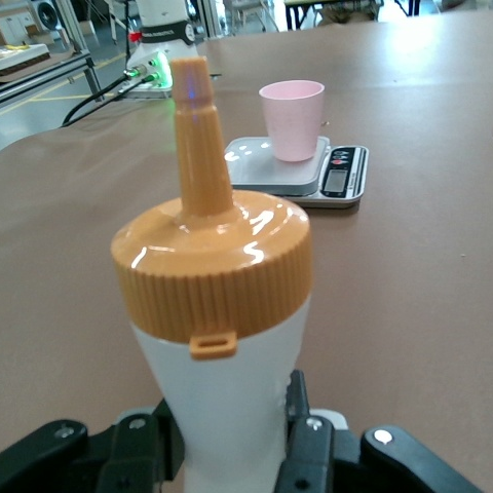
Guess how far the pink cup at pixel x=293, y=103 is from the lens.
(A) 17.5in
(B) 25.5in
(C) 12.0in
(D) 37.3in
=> A
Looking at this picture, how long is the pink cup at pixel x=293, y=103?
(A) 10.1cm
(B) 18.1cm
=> A
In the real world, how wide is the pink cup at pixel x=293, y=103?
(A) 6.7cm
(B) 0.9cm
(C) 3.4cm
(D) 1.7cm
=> A
